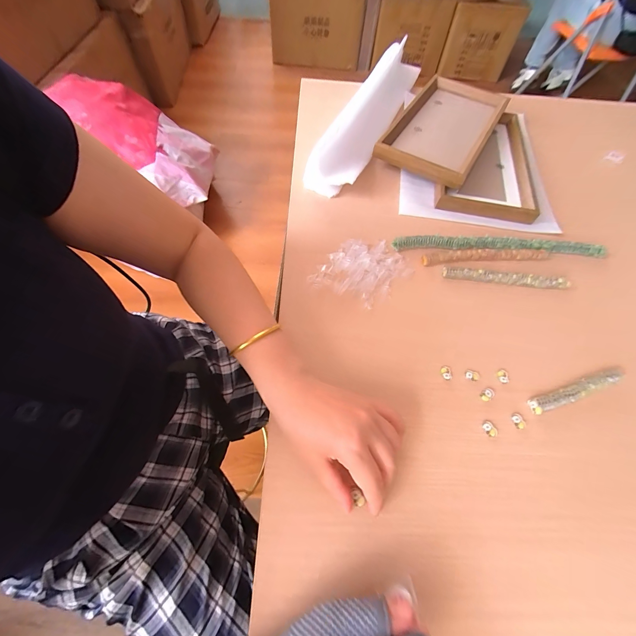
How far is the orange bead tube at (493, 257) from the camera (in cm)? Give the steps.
Edges: (421, 259), (548, 252)
Physical size ≈ 17.6 cm
Apparent size = √((548 − 421)² + (259 − 252)²) = 127 px
Focal length ≈ 310 px
Distance = focal length × physical size ÷ apparent size = 310 × 17.6 ÷ 127 = 43.0 cm
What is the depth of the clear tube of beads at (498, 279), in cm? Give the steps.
Edges: (442, 271), (570, 285)
Physical size ≈ 17.1 cm
Apparent size = √((570 − 442)² + (285 − 271)²) = 129 px
Distance = focal length × physical size ÷ apparent size = 310 × 17.1 ÷ 129 = 41.1 cm
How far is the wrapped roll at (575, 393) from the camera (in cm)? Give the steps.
Edges: (529, 408), (622, 370)
Physical size ≈ 11.2 cm
Apparent size = √((622 − 529)² + (408 − 370)²) = 100 px
Distance = focal length × physical size ÷ apparent size = 310 × 11.2 ÷ 100 = 34.7 cm
